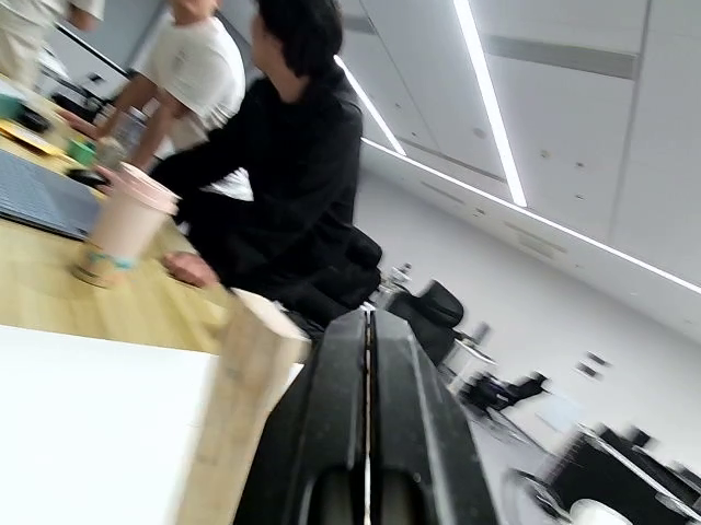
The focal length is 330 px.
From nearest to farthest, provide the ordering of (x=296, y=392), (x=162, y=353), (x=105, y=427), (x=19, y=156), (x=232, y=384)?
(x=296, y=392), (x=232, y=384), (x=105, y=427), (x=162, y=353), (x=19, y=156)

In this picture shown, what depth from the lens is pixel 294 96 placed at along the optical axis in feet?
2.819

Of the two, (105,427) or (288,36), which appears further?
(288,36)

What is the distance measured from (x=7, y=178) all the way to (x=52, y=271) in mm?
281

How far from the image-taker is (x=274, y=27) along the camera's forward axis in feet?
2.535

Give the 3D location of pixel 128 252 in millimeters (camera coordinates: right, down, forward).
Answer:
(-366, -57, 525)

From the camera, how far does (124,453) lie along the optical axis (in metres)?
0.316

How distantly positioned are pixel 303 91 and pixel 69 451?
866 millimetres

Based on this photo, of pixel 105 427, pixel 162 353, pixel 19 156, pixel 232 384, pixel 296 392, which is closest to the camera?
pixel 296 392

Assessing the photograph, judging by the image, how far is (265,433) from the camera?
6.2 cm

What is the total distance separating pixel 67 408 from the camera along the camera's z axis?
1.041ft

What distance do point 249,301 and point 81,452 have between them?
27.2 cm

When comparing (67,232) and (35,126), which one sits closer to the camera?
(67,232)

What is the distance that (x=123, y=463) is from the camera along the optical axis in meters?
0.307

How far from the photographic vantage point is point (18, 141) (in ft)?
2.568

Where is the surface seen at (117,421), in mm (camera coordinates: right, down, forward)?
(-248, 137, 340)

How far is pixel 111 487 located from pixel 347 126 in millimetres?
833

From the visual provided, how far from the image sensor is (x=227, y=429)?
15.7 cm

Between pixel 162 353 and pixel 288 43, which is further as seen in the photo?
pixel 288 43

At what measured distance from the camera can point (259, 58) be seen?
32.53 inches

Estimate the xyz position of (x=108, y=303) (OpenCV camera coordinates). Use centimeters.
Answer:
(-38.3, 2.3, 50.6)

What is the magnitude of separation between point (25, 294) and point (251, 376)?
45.8 cm

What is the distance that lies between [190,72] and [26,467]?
1.243m
